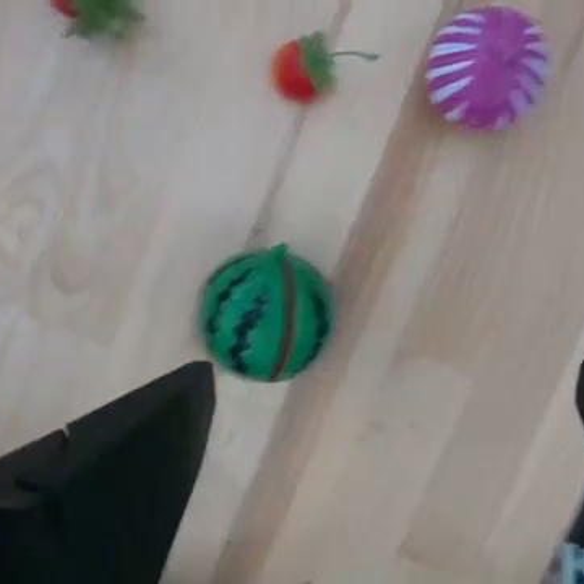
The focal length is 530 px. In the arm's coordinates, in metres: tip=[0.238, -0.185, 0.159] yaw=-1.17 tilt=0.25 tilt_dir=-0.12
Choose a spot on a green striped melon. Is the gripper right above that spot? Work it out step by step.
Green striped melon: pixel (265, 313)
Spot straight below the gripper: (333, 290)
Error right in the picture ≈ -0.033 m
Error up in the picture ≈ -0.003 m
Picture right, in the arm's axes = (cos(yaw), sin(yaw)) = (cos(-1.17), sin(-1.17)) = (0.390, -0.921)
Picture up, in the arm's axes = (-sin(yaw), cos(yaw)) = (0.921, 0.390)
Move = error right × picture right + error up × picture up = -0.033 × (0.390, -0.921) + (-0.003) × (0.921, 0.390) = (-0.016, 0.029) m
New position = tip + move = (0.238, -0.185) + (-0.016, 0.029) = (0.222, -0.156) m
Length of the move = √((-0.016)² + 0.029²) = 0.033 m
Lined up (within 0.02 m)? 0.033 ≥ 0.02, so no
